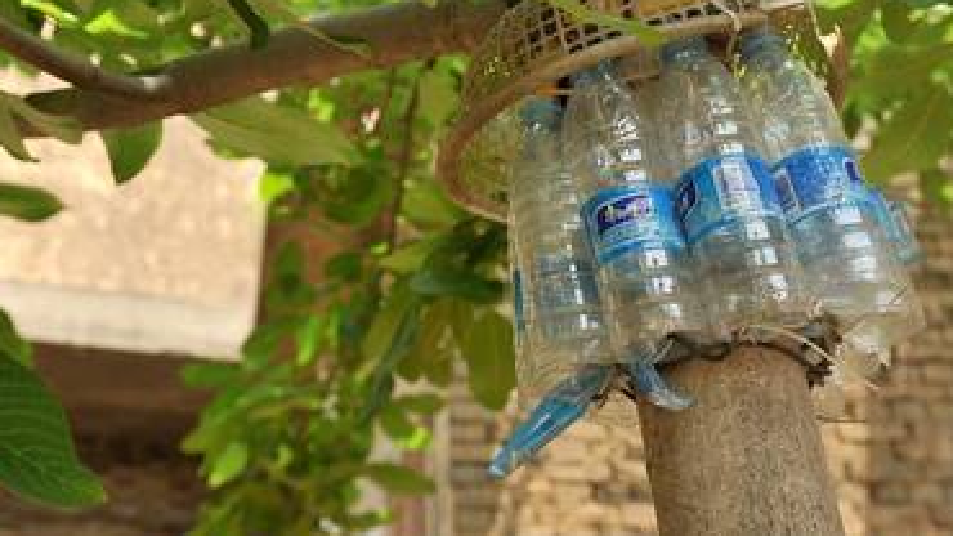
> Which has more distance from the camera: the bundle of bottles at (691, 230) or the tree branch at (204, 70)? Answer in a sentence.
That would be the tree branch.
> Please work out how wide the plastic water bottle at (549, 258) is. (Unit: m) Tell me briefly.
About 0.05 m, judging by the image.
> For a 0.14 m opening, is the bundle of bottles at (691, 230) narrow enough? Reply YES or NO.
NO
> What would a ruler say the plastic water bottle at (549, 258) is, lengthwise (m)? Answer in a sentence.
My estimate is 0.19 m.
